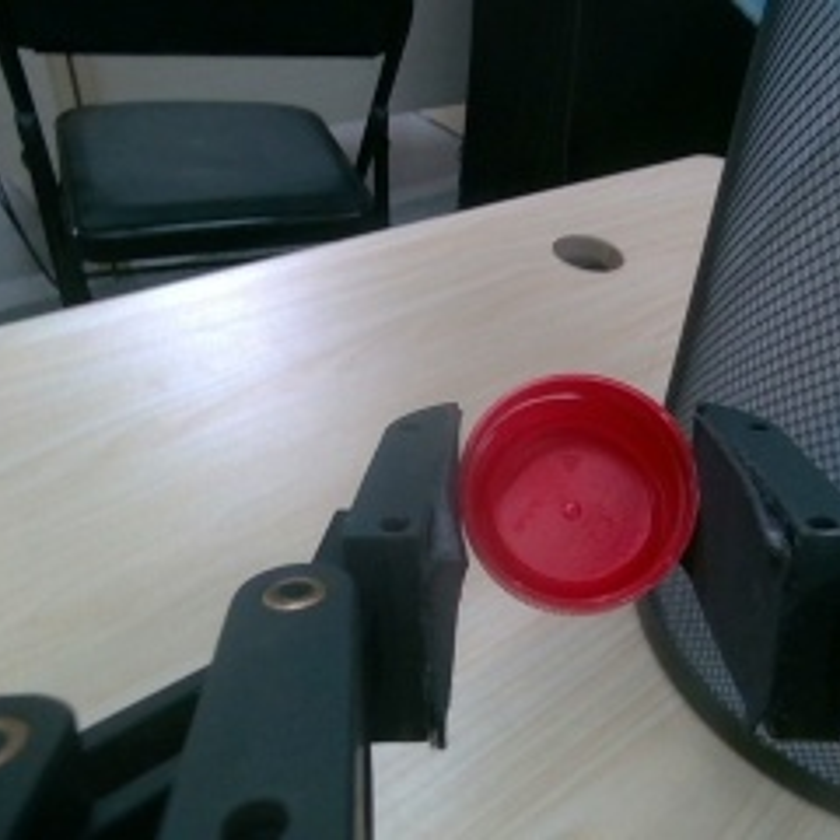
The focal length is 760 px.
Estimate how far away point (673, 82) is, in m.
1.601
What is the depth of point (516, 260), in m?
0.490
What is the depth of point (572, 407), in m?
0.096
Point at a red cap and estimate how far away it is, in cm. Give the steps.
Pixel: (575, 491)
Edges: (581, 376), (581, 610)
Size in the image = 610 − 376 = 234 px
True size ≈ 2.9 cm
Distance from the camera = focal length × true size ÷ size in the image = 760 × 2.9 ÷ 234 = 9.4 cm
